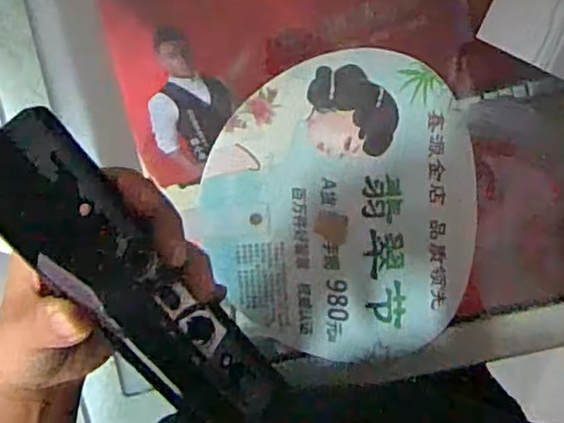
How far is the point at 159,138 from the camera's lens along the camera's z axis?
23.45 inches

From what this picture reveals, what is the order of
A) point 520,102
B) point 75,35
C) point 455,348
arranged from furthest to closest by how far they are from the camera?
point 520,102, point 455,348, point 75,35

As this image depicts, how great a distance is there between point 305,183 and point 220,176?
0.056m

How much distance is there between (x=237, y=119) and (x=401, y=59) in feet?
0.377

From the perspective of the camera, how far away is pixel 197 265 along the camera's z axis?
0.946ft

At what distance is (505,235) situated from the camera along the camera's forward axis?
552mm

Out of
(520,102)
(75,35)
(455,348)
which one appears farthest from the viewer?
(520,102)

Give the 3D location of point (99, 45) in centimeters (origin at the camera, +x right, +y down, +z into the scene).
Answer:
(-12.1, -11.2, 43.4)

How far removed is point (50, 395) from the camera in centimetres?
32.9

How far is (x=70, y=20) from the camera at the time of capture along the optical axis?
419 millimetres

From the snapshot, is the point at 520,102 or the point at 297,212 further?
the point at 520,102

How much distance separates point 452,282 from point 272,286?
126mm

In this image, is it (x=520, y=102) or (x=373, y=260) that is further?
(x=520, y=102)

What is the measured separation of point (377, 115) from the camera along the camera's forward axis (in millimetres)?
418

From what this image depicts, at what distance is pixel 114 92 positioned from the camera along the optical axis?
44.3 cm

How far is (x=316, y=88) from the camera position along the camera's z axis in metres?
0.413

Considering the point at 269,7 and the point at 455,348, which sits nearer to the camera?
the point at 455,348

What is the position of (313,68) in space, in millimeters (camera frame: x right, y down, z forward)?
(21, -93, 410)

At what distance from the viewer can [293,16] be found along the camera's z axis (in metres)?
0.559

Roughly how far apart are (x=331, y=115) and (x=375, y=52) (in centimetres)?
5.1

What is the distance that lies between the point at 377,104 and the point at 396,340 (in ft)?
0.552

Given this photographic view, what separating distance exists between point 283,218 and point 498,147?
0.228 metres

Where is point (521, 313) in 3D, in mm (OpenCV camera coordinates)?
(178, 75, 464)
